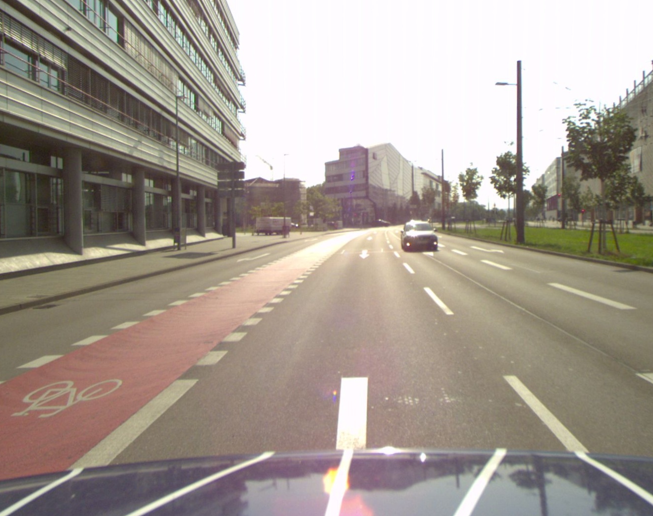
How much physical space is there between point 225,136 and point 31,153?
25.8m

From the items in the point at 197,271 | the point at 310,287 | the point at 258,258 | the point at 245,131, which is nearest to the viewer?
the point at 310,287

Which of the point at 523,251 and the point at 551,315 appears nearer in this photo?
the point at 551,315

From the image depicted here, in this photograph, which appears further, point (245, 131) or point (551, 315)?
point (245, 131)

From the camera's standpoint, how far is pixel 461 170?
123 feet

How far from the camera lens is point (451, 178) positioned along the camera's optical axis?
48968 mm

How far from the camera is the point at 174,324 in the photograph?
818 cm

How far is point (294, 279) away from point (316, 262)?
17.5ft

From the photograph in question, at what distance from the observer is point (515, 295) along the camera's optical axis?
9.47 m

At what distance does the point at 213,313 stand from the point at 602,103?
1481 cm

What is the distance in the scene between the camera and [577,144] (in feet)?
50.4

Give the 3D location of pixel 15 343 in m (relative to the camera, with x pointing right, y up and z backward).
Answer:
(-4.74, -1.27, -7.30)

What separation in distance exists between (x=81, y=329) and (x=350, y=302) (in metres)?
4.93

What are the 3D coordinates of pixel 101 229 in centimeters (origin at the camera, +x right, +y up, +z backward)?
(-964, 130, -2005)

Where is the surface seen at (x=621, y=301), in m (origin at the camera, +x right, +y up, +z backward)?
(5.55, -0.80, -8.25)

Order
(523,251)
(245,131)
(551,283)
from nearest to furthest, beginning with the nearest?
(551,283)
(523,251)
(245,131)

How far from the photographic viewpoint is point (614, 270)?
12442 millimetres

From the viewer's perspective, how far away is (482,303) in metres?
8.79

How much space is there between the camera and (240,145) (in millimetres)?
47586

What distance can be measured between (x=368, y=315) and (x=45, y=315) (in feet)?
21.7

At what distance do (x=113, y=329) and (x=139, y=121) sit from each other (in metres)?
16.2

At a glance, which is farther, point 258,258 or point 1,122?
point 258,258

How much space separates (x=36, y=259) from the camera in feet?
48.8
